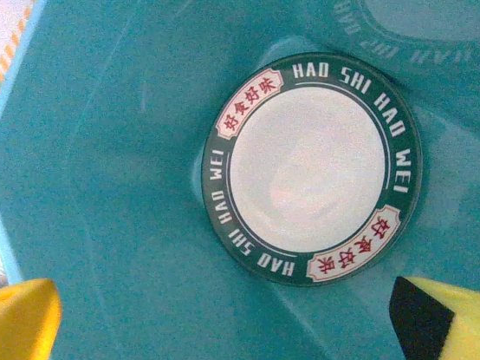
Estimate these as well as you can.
Query: How far is it, along the gripper's heading, from the fingertips to the dark green rimmed plate at 314,171?
(a) 12.1 in
(b) 6.4 in
(c) 1.8 in
(d) 3.4 in
Result: b
Query: Tell me how far into the scene the teal plastic bin at 102,149 sits, measured from the camera.
(a) 10.5 in
(b) 6.2 in
(c) 2.2 in
(d) 3.7 in
Result: a
Query: To get my fingers lined up with the teal plastic bin at 102,149, which way and how far do I move sideways?
(a) 3.7 in to the left
(b) 3.7 in to the right
Result: a
Query: L/R offset to the dark green rimmed plate at 314,171 from the tips?
(a) 2.7 in to the left
(b) 2.7 in to the right
Result: b
